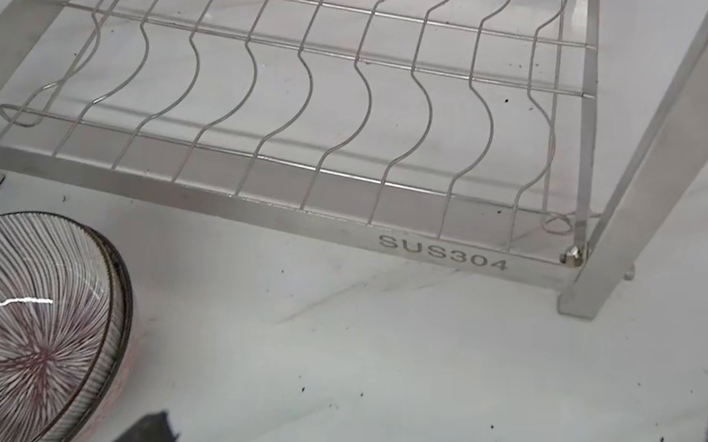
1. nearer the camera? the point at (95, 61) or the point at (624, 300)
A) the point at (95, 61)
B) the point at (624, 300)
B) the point at (624, 300)
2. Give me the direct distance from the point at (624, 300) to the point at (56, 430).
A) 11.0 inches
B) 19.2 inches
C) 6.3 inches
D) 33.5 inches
A) 11.0 inches
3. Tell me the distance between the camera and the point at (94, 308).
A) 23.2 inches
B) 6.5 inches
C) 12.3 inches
C) 12.3 inches
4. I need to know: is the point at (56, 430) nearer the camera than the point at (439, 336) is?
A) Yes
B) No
A) Yes
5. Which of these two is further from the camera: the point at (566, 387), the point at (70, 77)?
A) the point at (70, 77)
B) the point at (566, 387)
A) the point at (70, 77)
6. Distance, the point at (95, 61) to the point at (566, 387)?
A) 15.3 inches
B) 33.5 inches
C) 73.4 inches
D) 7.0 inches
A) 15.3 inches
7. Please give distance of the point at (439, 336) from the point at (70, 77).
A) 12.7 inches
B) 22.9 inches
A) 12.7 inches
